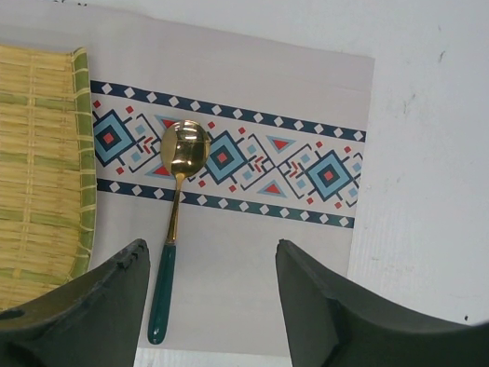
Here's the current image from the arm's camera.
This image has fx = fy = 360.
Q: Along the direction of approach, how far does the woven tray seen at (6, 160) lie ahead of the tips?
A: About 12.2cm.
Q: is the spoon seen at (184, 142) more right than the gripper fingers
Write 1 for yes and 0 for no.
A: 0
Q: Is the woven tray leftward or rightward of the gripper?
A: Left for the woven tray.
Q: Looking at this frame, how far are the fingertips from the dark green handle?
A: Close to 17.0cm.
